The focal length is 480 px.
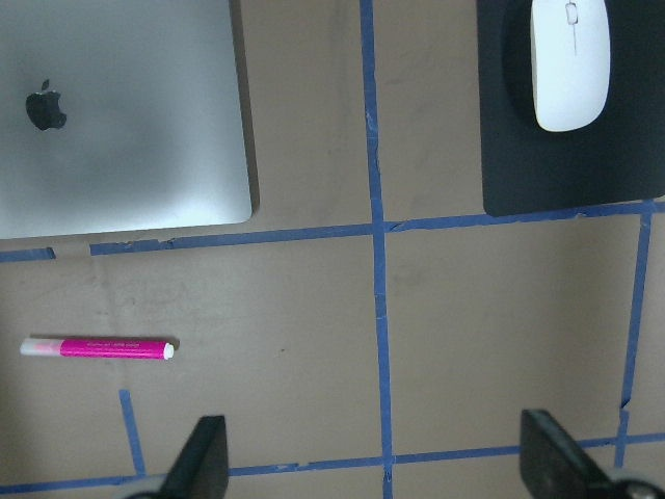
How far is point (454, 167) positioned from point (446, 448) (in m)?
0.281

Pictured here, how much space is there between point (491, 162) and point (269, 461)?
0.356m

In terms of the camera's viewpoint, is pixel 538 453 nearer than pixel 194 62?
Yes

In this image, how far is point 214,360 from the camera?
45.3 cm

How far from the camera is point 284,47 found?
0.380m

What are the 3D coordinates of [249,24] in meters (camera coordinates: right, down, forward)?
(-0.066, -0.175, 0.375)

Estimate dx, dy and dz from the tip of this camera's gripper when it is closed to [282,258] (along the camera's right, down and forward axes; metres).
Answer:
(-0.058, -0.050, 0.267)

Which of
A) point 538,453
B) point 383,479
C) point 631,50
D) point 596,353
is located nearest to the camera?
point 538,453

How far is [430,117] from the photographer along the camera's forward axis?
15.70 inches

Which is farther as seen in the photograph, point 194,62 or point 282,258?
point 282,258

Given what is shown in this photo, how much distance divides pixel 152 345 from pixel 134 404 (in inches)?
2.77

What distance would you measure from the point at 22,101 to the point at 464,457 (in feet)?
1.682

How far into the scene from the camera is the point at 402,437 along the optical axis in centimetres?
48.2

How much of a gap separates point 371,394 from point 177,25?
36.2cm

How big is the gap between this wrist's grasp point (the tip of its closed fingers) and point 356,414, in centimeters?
33.0

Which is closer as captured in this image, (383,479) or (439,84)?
(439,84)

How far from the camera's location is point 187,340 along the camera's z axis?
44.6 centimetres

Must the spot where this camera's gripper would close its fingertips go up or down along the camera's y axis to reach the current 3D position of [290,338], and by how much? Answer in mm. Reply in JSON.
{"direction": "down", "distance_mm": 25}

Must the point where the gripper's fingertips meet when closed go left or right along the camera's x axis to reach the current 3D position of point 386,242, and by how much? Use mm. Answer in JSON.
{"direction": "right", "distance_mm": 34}

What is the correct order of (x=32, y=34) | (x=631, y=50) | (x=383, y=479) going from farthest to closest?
(x=383, y=479)
(x=631, y=50)
(x=32, y=34)

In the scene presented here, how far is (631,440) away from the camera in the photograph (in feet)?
1.613

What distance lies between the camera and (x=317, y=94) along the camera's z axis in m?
0.391

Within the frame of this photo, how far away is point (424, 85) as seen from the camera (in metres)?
0.392

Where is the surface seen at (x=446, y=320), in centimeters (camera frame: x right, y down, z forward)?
(10.4, 6.6, 44.9)

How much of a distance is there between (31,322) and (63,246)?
82 mm

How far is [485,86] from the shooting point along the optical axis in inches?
15.50

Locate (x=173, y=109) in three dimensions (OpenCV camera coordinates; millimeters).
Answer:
(-128, -111, 384)
